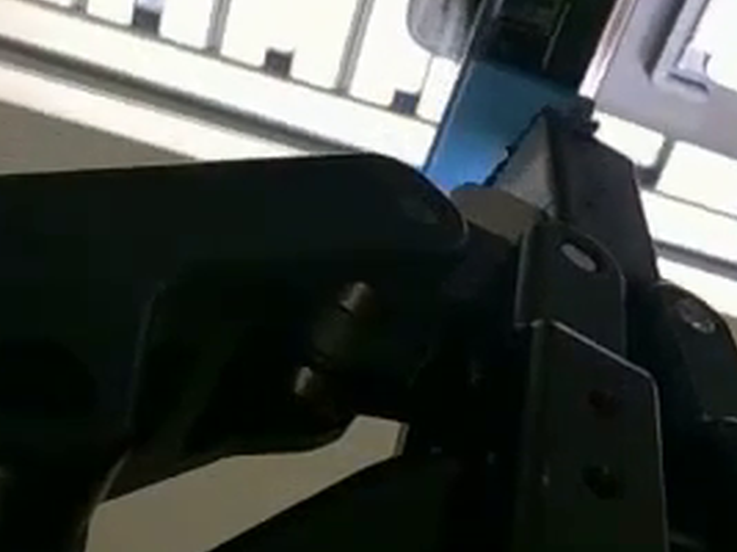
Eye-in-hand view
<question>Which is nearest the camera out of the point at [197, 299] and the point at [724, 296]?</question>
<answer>the point at [197, 299]</answer>
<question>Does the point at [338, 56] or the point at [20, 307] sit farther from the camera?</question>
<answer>the point at [338, 56]</answer>
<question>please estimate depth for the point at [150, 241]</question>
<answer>~0.093 m</answer>
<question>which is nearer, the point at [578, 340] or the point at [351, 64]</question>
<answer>the point at [578, 340]</answer>
